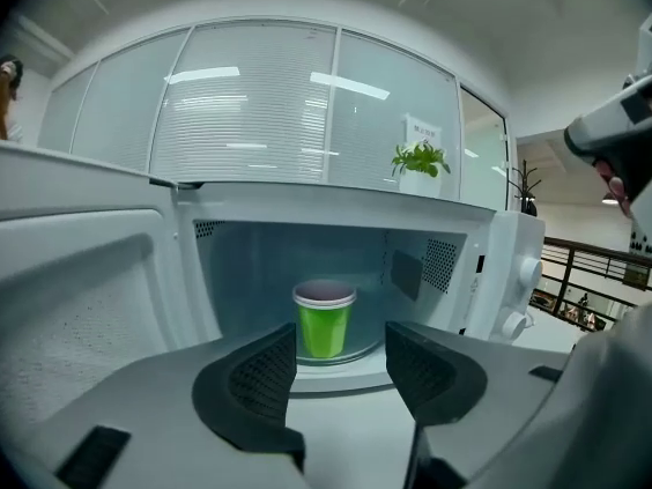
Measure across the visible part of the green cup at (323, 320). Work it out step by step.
True size: about 6.2 cm
Edges: (298, 320), (348, 320)
Apparent size = 348 - 298 = 50 px
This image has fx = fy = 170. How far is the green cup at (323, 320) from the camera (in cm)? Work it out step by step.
Depth = focal length * true size / apparent size = 170 * 6.2 / 50 = 21.1 cm
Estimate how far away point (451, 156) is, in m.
1.215
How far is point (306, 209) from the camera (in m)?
0.147
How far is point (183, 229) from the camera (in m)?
0.121
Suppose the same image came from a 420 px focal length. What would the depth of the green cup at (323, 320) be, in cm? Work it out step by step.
Depth = focal length * true size / apparent size = 420 * 6.2 / 50 = 52.1 cm
